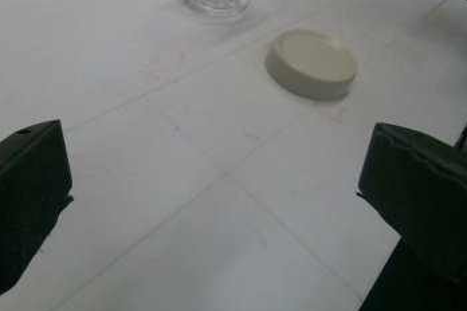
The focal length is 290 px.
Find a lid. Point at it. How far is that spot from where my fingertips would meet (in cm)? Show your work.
Where the fingertips would meet: at (210, 145), depth ≈ 10.8 cm
Lid: at (312, 62), depth ≈ 26.2 cm
Forward = object depth − fingertip depth = 26.2 − 10.8 = 15.4 cm
Right of the fingertips ≈ 9.9 cm
Down from the fingertips ≈ -8.2 cm
Distance = √(forward² + right² + down²) = √(15.4² + 9.9² + (-8.2)²) = 20.1 cm
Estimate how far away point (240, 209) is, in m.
0.185
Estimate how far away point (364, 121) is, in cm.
25.5
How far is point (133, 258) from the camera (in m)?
0.157
